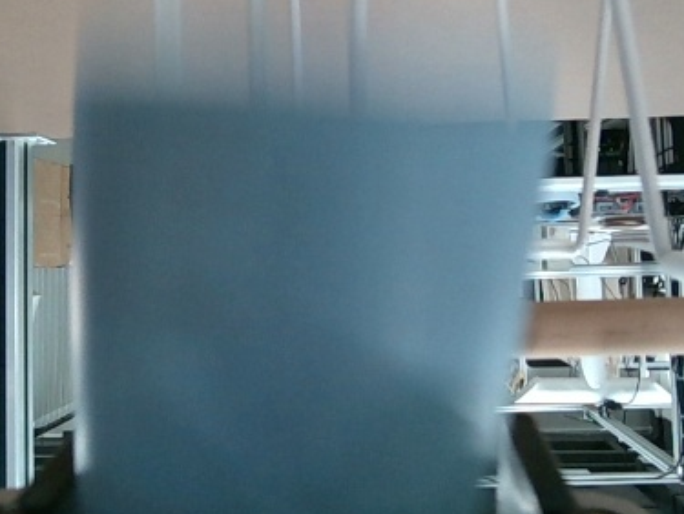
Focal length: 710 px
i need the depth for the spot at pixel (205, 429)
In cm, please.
10.6
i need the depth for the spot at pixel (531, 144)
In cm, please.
10.1
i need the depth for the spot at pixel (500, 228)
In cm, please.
10.1
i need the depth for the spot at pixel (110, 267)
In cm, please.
10.0
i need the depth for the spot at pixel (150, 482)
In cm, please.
11.0
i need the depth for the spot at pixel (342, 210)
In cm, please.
9.5
